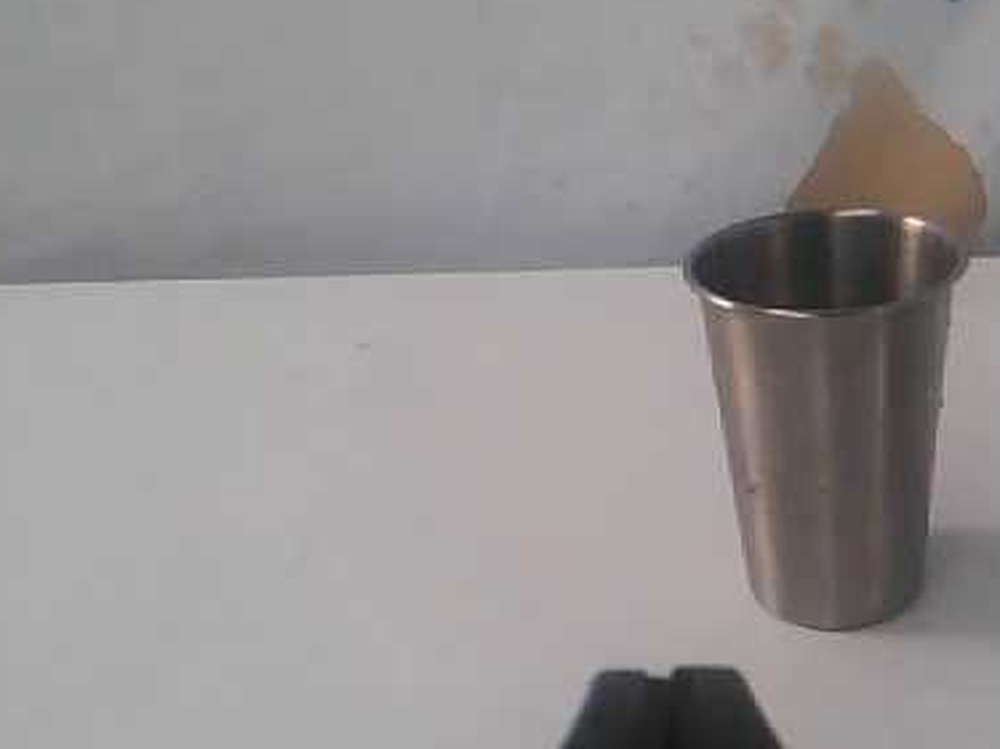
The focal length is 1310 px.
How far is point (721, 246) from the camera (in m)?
0.422
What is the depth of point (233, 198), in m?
0.796
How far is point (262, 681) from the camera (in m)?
0.434
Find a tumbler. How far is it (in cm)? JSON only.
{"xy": [828, 411], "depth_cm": 37.1}
